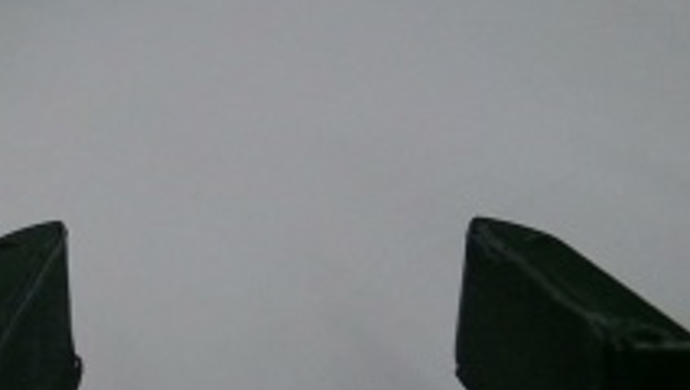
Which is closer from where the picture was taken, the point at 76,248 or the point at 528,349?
the point at 528,349

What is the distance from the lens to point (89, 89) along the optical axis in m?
0.26

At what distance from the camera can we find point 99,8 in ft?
1.02

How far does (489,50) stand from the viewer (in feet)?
1.03

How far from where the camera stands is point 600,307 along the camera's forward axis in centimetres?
7.9

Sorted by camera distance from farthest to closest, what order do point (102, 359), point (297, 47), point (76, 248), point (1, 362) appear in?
point (297, 47), point (76, 248), point (102, 359), point (1, 362)

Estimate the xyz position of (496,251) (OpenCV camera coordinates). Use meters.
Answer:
(0.018, 0.007, 0.093)

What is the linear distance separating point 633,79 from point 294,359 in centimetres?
19.9

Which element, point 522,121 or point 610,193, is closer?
point 610,193

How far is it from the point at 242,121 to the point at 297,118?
0.066ft

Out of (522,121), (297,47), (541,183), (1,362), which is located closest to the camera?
(1,362)

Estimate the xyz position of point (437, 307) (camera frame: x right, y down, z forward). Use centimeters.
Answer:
(2.4, 3.0, 19.7)

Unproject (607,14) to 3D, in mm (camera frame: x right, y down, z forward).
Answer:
(116, -82, 352)

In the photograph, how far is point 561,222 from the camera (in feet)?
0.76

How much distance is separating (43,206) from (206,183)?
5.2 centimetres

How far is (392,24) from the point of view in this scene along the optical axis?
324mm

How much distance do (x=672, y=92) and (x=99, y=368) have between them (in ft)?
0.79

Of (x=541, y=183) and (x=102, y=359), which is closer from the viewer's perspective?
(x=102, y=359)

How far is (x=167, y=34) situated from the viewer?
11.69 inches

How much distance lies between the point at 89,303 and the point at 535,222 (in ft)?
0.44

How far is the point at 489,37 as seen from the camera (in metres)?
0.32

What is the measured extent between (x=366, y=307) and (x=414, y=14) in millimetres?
181

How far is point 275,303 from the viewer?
0.19 meters
